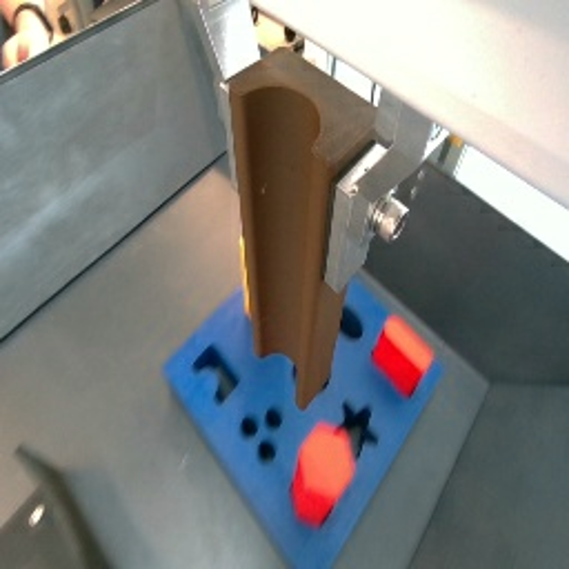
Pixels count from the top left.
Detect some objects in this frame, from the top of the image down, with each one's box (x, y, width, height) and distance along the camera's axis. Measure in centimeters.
1. blue shape sorter board: [164, 280, 278, 289], 37.4 cm
2. red hexagonal block: [371, 316, 62, 82], 35.2 cm
3. red hexagonal block: [291, 422, 65, 105], 25.1 cm

